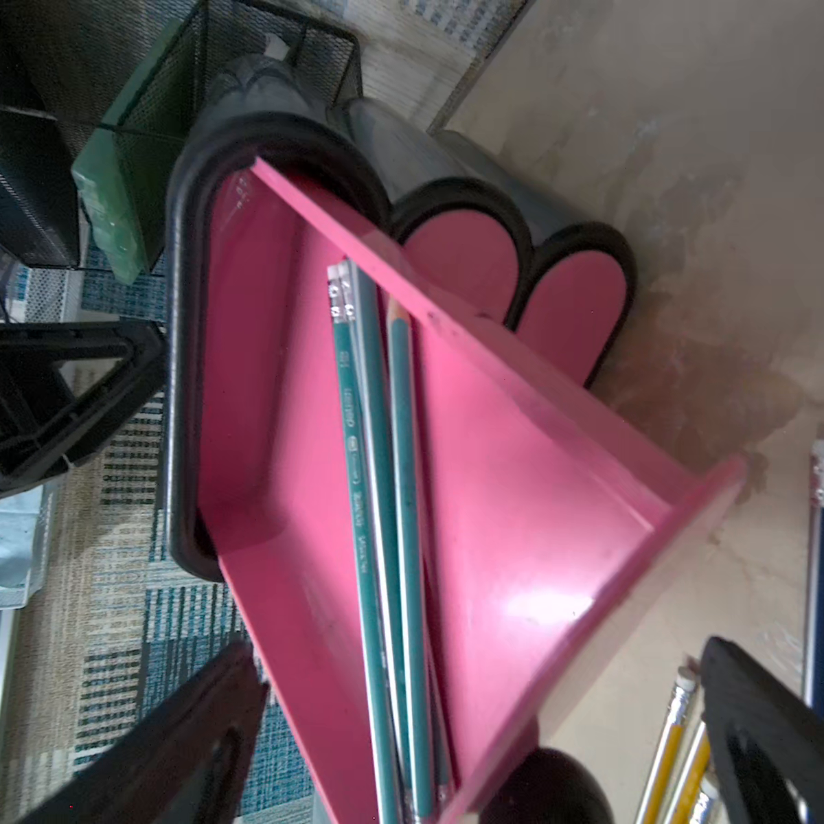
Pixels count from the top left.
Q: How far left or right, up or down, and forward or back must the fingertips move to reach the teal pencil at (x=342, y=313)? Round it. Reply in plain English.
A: To get to the teal pencil at (x=342, y=313): 0.05 m to the left, 0.05 m up and 0.08 m forward.
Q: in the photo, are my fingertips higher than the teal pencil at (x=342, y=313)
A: No.
